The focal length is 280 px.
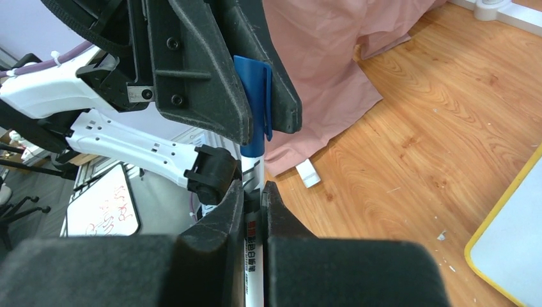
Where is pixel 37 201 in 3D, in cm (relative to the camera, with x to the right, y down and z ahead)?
(-223.0, 47.5, 262.0)

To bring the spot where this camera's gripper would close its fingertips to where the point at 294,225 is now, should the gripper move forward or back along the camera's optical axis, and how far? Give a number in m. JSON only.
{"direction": "back", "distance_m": 0.061}

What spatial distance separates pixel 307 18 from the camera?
414 millimetres

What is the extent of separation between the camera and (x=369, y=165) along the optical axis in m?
0.483

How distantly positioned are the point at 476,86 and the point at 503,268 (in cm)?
32.7

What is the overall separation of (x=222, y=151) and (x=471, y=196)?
1.255ft

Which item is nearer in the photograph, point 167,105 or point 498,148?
point 167,105

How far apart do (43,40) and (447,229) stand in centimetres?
79.7

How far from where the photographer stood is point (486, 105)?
1.487 feet

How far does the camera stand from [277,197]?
0.386 feet

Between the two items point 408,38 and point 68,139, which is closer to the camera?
point 68,139

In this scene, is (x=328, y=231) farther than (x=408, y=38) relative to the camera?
No

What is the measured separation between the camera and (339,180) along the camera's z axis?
493 millimetres

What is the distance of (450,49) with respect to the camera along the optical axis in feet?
1.808

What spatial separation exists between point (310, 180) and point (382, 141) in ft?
0.494

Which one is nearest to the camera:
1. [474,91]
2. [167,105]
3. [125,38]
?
[167,105]

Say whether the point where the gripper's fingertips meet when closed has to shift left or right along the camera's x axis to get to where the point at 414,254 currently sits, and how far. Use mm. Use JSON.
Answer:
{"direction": "right", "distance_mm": 24}

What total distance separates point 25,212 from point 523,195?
133.01 inches

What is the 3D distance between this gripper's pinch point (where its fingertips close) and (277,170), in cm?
38.6

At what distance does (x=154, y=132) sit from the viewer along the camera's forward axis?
752mm

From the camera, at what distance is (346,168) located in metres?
0.500

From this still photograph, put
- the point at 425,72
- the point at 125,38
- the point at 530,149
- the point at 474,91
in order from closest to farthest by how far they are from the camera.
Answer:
1. the point at 125,38
2. the point at 530,149
3. the point at 474,91
4. the point at 425,72

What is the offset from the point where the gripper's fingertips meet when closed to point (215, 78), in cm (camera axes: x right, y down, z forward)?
(-1.6, -4.9, -3.6)

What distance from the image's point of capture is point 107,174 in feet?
2.746

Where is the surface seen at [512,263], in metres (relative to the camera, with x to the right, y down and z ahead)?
(0.254, 0.116, 0.283)

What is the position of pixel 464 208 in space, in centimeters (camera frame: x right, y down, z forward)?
(27.6, 7.9, 38.2)

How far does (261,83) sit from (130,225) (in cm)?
66.3
